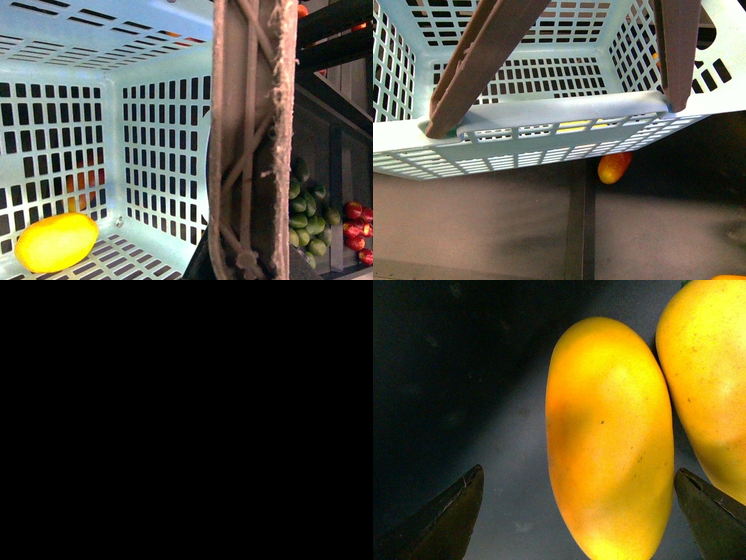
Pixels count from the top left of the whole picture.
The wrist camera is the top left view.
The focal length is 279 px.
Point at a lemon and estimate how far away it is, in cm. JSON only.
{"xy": [56, 241], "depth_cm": 29.1}
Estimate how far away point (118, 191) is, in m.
0.381
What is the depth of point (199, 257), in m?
0.083
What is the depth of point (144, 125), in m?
0.342
